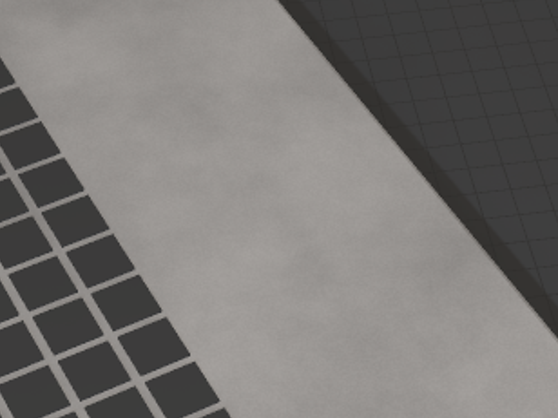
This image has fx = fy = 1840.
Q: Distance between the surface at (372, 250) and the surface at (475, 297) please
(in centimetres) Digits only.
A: 3.6
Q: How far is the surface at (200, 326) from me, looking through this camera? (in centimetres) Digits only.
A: 54.4
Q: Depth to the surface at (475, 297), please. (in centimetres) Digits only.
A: 55.1
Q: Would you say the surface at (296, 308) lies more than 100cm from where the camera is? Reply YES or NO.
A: NO
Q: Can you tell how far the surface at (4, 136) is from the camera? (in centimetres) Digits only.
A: 59.8
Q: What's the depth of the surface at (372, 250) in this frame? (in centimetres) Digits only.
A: 56.4
